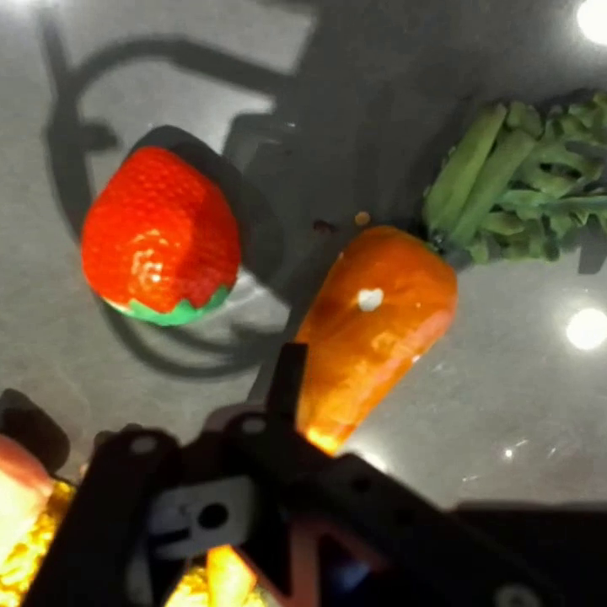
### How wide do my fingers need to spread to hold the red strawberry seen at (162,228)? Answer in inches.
1.8

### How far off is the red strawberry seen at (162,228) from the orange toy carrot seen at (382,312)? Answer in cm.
6.5

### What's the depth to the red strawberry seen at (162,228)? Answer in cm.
16.7

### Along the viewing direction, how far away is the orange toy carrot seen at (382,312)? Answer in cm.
17.9

